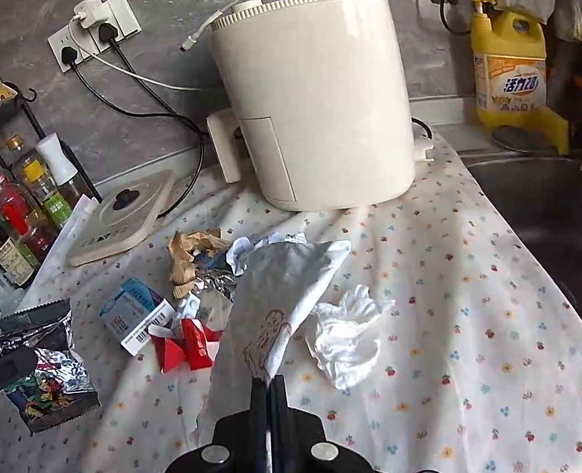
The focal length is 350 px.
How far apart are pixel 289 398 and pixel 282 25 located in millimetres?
326

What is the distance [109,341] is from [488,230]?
17.24 inches

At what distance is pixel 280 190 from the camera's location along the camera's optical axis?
41.0cm

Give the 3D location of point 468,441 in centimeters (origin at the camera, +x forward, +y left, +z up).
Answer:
(17.5, -12.2, -12.8)

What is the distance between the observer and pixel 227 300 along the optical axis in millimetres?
345

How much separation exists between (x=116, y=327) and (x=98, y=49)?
500 mm

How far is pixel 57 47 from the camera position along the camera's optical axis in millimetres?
460

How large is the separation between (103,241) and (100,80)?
1.027 feet

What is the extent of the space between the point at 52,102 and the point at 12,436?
0.600m

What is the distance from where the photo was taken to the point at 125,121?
1.905 feet

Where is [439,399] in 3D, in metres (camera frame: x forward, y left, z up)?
(0.204, -0.106, -0.108)

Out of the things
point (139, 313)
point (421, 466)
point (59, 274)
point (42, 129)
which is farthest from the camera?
point (42, 129)

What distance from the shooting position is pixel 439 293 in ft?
0.899

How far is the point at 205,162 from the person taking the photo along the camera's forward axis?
625 millimetres

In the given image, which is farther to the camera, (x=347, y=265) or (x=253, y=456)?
(x=347, y=265)

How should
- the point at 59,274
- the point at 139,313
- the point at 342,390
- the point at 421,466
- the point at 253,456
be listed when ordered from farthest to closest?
1. the point at 59,274
2. the point at 139,313
3. the point at 342,390
4. the point at 421,466
5. the point at 253,456

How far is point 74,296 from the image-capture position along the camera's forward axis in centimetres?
43.1

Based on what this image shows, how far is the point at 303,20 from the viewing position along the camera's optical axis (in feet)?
0.904

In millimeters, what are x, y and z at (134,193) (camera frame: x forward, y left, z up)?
(579, 281, 87)

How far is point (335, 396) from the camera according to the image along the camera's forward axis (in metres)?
0.234

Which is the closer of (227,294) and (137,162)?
(227,294)

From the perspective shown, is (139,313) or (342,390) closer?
(342,390)

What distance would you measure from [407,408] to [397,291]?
115 millimetres
